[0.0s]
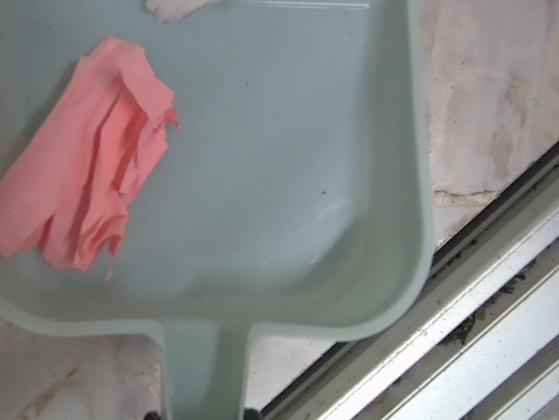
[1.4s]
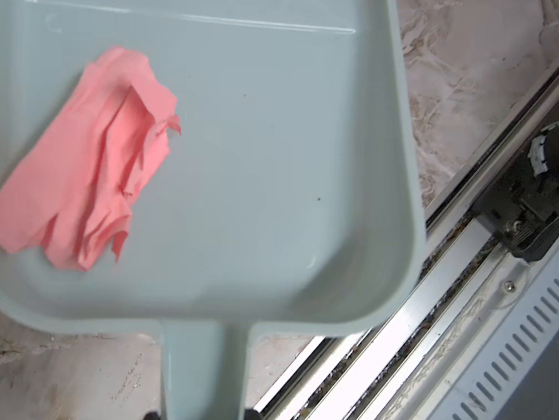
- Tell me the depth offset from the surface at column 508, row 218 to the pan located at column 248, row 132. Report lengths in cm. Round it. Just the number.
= -28
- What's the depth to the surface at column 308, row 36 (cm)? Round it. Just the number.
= 14
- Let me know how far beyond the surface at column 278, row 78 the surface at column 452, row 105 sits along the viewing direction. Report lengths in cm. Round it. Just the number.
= 30
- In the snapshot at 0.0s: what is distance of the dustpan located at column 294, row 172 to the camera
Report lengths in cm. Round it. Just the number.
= 12
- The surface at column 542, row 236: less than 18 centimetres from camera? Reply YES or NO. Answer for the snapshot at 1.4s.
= NO
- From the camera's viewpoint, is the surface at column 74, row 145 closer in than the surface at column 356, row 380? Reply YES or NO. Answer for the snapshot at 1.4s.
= YES
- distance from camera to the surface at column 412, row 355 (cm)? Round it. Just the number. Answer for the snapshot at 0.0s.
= 16
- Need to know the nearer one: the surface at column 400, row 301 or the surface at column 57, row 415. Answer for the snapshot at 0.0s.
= surface at column 400, row 301
